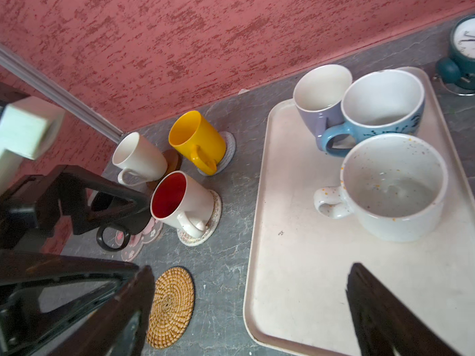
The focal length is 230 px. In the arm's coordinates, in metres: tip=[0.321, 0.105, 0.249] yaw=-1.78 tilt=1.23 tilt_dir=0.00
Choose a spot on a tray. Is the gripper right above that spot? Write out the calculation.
Tray: pixel (441, 272)
Going straight down, the gripper lands at: (355, 326)
Error right in the picture ≈ 0.097 m
Error up in the picture ≈ 0.038 m
Picture right, in the arm's axes = (cos(yaw), sin(yaw)) = (cos(-1.78), sin(-1.78)) = (-0.208, -0.978)
Picture up, in the arm's axes = (-sin(yaw), cos(yaw)) = (0.978, -0.208)
Move = error right × picture right + error up × picture up = 0.097 × (-0.208, -0.978) + 0.038 × (0.978, -0.208) = (0.017, -0.103) m
Goal = tip + move = (0.321, 0.105) + (0.017, -0.103) = (0.338, 0.002) m
Length of the move = √(0.017² + (-0.103)²) = 0.104 m
Lined up (within 0.02 m)? 0.104 ≥ 0.02, so no
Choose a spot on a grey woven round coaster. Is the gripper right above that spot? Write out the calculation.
Grey woven round coaster: pixel (230, 141)
Going straight down, the gripper lands at: (355, 326)
Error right in the picture ≈ -0.168 m
Error up in the picture ≈ 0.320 m
Picture right, in the arm's axes = (cos(yaw), sin(yaw)) = (cos(-1.78), sin(-1.78)) = (-0.208, -0.978)
Picture up, in the arm's axes = (-sin(yaw), cos(yaw)) = (0.978, -0.208)
Move = error right × picture right + error up × picture up = -0.168 × (-0.208, -0.978) + 0.320 × (0.978, -0.208) = (0.348, 0.098) m
Goal = tip + move = (0.321, 0.105) + (0.348, 0.098) = (0.669, 0.203) m
Length of the move = √(0.348² + 0.098²) = 0.362 m
Lined up (within 0.02 m)? 0.362 ≥ 0.02, so no
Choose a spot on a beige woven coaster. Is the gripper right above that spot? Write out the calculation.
Beige woven coaster: pixel (172, 310)
Going straight down, the gripper lands at: (355, 326)
Error right in the picture ≈ -0.274 m
Error up in the picture ≈ 0.032 m
Picture right, in the arm's axes = (cos(yaw), sin(yaw)) = (cos(-1.78), sin(-1.78)) = (-0.208, -0.978)
Picture up, in the arm's axes = (-sin(yaw), cos(yaw)) = (0.978, -0.208)
Move = error right × picture right + error up × picture up = -0.274 × (-0.208, -0.978) + 0.032 × (0.978, -0.208) = (0.088, 0.261) m
Goal = tip + move = (0.321, 0.105) + (0.088, 0.261) = (0.409, 0.366) m
Length of the move = √(0.088² + 0.261²) = 0.275 m
Lined up (within 0.02 m)? 0.275 ≥ 0.02, so no
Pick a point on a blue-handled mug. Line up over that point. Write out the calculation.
Blue-handled mug: pixel (383, 101)
Going straight down, the gripper lands at: (355, 326)
Error right in the picture ≈ 0.112 m
Error up in the picture ≈ 0.209 m
Picture right, in the arm's axes = (cos(yaw), sin(yaw)) = (cos(-1.78), sin(-1.78)) = (-0.208, -0.978)
Picture up, in the arm's axes = (-sin(yaw), cos(yaw)) = (0.978, -0.208)
Move = error right × picture right + error up × picture up = 0.112 × (-0.208, -0.978) + 0.209 × (0.978, -0.208) = (0.181, -0.153) m
Goal = tip + move = (0.321, 0.105) + (0.181, -0.153) = (0.502, -0.048) m
Length of the move = √(0.181² + (-0.153)²) = 0.237 m
Lined up before moving (within 0.02 m)? 0.237 ≥ 0.02, so no
